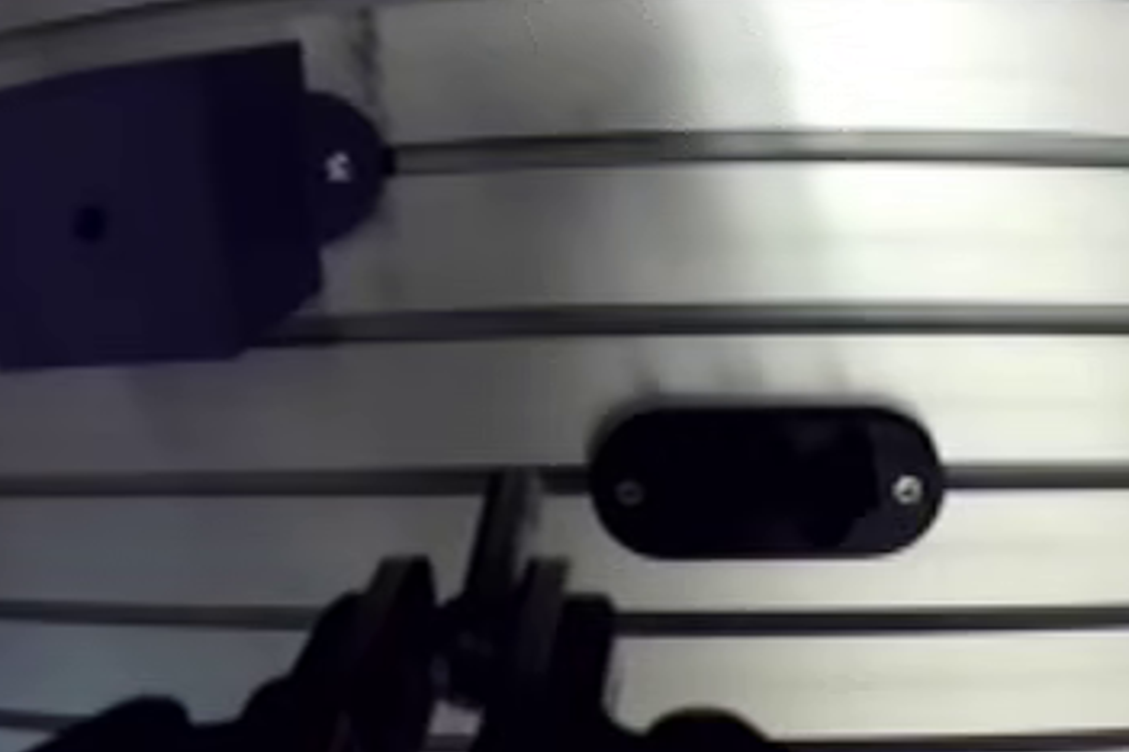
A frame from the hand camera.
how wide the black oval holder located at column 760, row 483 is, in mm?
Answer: 45
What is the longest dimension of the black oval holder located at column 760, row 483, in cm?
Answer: 10.4
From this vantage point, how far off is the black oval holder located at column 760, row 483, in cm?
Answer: 35.1
